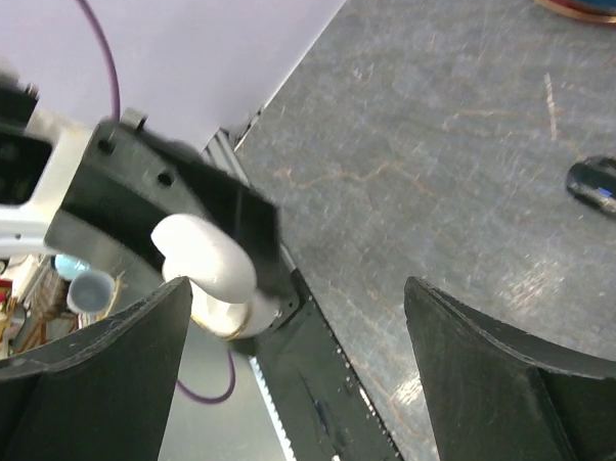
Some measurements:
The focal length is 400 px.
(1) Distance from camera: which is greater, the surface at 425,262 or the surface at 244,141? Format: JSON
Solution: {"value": "surface at 244,141"}
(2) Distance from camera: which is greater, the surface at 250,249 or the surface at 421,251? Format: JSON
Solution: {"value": "surface at 421,251"}
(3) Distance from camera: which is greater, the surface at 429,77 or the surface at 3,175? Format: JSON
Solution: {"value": "surface at 429,77"}
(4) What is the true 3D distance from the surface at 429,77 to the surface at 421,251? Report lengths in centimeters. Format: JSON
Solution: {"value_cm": 20.8}
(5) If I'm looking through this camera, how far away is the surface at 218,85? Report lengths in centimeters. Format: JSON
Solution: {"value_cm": 68.9}
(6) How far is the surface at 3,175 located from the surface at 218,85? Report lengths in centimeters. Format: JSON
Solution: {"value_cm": 54.6}
